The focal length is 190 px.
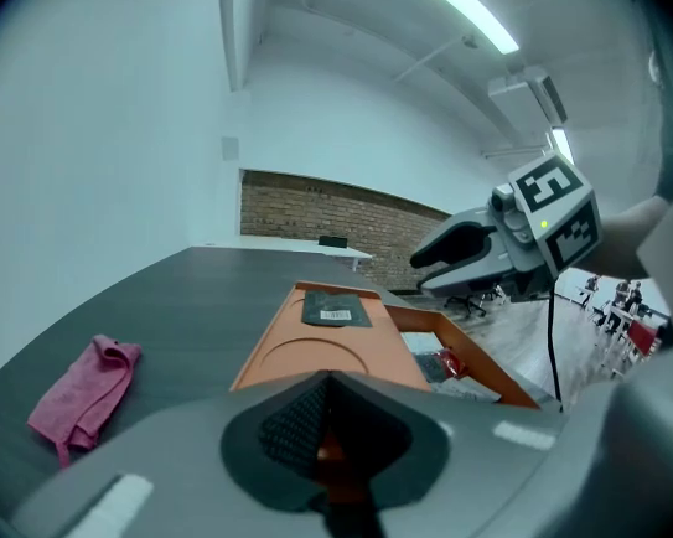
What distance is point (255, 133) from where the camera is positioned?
1.40 m

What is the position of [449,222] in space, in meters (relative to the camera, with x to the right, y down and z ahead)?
(0.140, -0.059, 0.212)

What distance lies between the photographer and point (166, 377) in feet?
0.46

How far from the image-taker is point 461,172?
92.11 inches

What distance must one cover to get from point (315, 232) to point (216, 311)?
1710 millimetres

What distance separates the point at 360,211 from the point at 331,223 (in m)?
0.37

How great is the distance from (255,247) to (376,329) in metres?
1.00

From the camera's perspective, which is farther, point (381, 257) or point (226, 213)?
point (381, 257)

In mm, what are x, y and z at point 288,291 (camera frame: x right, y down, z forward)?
(-120, 57, 452)

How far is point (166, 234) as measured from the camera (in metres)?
0.58

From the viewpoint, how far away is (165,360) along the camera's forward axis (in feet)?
0.53

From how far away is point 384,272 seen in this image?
2.41 m

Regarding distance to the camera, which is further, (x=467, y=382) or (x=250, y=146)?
(x=250, y=146)

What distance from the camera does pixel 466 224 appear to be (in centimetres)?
19.3

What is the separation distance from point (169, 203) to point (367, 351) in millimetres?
887

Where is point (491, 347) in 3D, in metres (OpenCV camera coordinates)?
(1.568, 0.765, 1.495)

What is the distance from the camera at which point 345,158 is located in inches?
68.71

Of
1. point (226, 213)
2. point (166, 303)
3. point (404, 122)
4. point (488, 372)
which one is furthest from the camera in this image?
point (404, 122)

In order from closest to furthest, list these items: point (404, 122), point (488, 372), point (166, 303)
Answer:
1. point (488, 372)
2. point (166, 303)
3. point (404, 122)

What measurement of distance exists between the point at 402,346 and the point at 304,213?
6.048ft

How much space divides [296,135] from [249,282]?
1662mm

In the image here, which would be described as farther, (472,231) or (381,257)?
(381,257)

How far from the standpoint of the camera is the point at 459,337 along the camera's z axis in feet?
0.80
